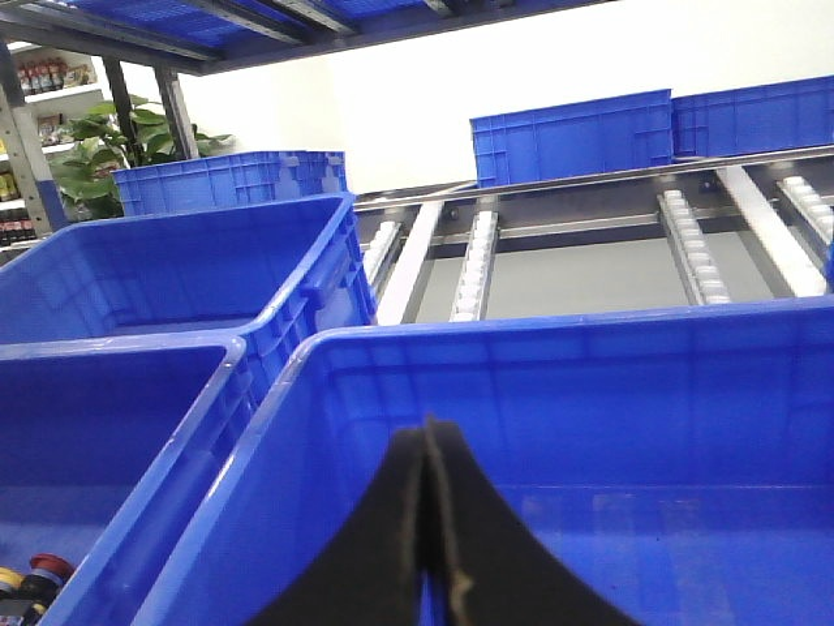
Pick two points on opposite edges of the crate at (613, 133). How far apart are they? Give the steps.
Real size ≈ 42.0 cm
Opposite edges: (474, 152), (669, 126)
Size in the image = √((669 - 474)² + (152 - 126)²) = 197 px
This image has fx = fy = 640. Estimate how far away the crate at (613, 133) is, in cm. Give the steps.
Distance = focal length · real size / size in the image = 640 · 42.0 / 197 = 136.4 cm
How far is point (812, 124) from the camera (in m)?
1.616
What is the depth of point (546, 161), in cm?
145.3
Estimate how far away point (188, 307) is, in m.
0.916
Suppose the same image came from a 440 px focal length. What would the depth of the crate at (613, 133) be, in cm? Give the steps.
Distance = focal length · real size / size in the image = 440 · 42.0 / 197 = 93.8 cm
